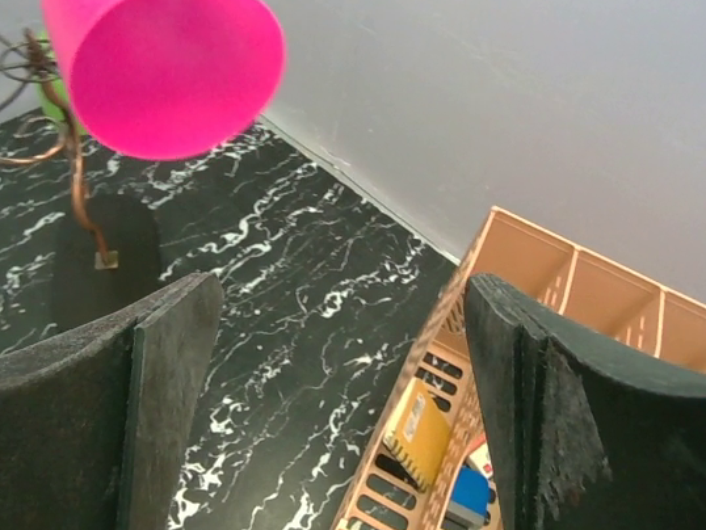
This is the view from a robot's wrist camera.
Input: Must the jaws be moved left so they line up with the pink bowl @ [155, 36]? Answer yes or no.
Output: yes
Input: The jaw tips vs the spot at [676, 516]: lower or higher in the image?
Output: higher
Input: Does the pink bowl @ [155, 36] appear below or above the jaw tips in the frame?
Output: above
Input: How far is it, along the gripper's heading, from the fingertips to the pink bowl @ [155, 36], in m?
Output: 0.103
